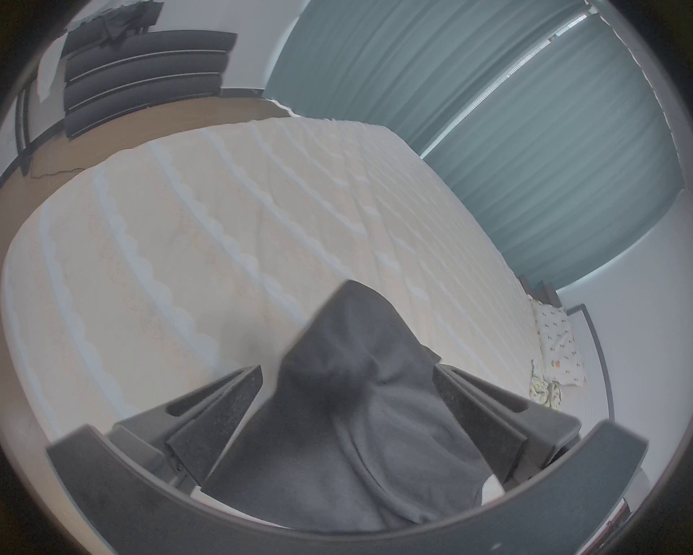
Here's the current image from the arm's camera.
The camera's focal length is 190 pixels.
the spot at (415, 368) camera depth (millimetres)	173
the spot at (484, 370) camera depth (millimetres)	301
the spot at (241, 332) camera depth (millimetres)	130
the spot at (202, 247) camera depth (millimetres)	138
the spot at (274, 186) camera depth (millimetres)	214
